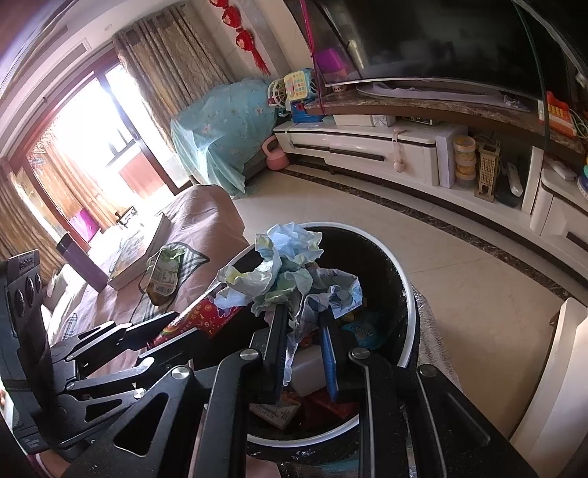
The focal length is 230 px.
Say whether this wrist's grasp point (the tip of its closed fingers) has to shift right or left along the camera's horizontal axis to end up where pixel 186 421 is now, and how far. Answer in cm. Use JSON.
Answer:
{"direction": "left", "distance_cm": 3.6}

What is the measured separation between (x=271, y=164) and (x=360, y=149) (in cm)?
84.2

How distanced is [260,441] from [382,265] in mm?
167

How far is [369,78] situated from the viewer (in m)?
0.810

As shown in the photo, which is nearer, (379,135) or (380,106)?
(380,106)

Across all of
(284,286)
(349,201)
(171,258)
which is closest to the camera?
(284,286)

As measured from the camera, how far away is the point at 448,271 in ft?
2.076

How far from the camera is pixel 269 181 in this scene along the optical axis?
159.2 centimetres

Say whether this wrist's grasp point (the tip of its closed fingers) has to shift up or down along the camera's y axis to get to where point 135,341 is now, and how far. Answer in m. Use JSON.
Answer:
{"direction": "down", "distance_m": 0.032}

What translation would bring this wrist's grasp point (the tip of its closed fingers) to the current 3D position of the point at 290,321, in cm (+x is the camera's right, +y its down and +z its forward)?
(-0.5, -0.3, -2.3)

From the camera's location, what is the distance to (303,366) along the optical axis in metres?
0.181

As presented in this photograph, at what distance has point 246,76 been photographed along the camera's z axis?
1.689 meters

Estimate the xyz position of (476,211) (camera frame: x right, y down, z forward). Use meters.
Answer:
(0.666, -0.155, 0.647)

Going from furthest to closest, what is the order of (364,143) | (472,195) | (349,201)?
1. (349,201)
2. (364,143)
3. (472,195)

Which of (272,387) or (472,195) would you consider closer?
(272,387)

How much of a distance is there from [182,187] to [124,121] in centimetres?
110.0

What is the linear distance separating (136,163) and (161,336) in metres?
3.827

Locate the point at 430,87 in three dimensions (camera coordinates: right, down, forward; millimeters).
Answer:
(530, -661, 607)

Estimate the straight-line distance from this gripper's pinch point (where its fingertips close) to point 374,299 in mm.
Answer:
118

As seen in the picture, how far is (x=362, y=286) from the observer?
0.229 metres

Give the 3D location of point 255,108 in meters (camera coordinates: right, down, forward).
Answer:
(-0.309, -1.034, 1.369)

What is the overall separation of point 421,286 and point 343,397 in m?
0.699

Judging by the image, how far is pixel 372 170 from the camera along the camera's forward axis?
0.987 metres

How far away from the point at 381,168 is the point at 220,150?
3.495ft

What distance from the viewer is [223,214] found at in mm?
491

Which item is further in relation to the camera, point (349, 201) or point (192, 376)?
point (349, 201)

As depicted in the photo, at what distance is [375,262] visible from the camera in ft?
0.635
